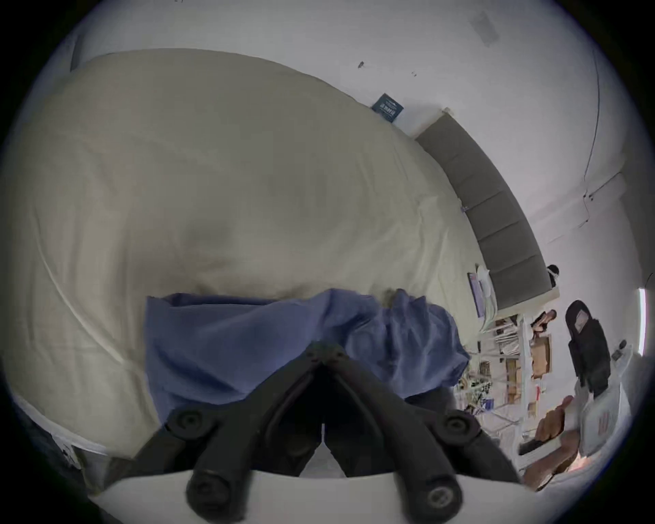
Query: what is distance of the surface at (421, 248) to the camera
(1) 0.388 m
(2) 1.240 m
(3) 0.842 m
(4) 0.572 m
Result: 1
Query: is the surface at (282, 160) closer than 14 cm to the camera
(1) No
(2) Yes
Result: 1
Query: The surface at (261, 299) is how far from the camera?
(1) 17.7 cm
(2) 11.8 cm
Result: 1
